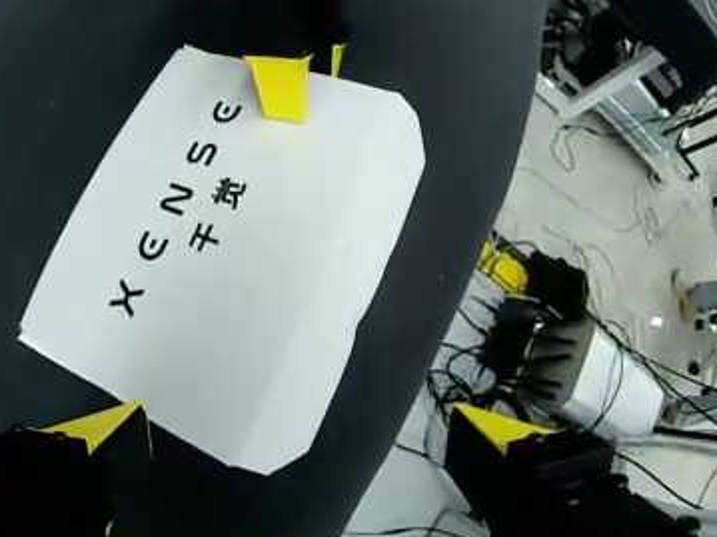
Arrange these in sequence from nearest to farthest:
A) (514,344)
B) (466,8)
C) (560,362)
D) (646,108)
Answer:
1. (466,8)
2. (560,362)
3. (514,344)
4. (646,108)

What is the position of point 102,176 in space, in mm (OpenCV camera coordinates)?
(-137, -50, 195)

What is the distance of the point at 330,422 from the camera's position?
0.252m

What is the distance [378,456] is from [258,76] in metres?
0.234

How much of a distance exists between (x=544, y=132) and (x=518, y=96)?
119.8cm

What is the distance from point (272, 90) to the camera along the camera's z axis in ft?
0.597

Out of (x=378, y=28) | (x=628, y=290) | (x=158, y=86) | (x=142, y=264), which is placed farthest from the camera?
(x=628, y=290)

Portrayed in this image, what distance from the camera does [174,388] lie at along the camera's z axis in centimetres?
16.3

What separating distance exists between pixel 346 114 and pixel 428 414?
90.9cm

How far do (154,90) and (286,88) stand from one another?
0.092 metres

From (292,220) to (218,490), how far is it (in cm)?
17.3

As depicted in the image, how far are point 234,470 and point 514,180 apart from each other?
126.2cm

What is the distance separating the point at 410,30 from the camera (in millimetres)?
317

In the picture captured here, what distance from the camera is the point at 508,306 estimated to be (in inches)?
42.69

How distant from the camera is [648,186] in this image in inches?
61.87

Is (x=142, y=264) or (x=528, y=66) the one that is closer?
(x=142, y=264)

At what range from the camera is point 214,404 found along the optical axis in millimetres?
161

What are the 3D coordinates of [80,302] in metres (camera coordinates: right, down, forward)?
(-0.136, 0.018, 0.176)

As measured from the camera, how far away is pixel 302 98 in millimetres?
186

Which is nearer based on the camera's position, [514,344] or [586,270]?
[514,344]

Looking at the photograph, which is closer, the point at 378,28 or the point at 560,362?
the point at 378,28

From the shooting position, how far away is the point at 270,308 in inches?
6.81

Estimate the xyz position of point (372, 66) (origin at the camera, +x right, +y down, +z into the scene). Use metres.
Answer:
(0.014, -0.154, 0.298)
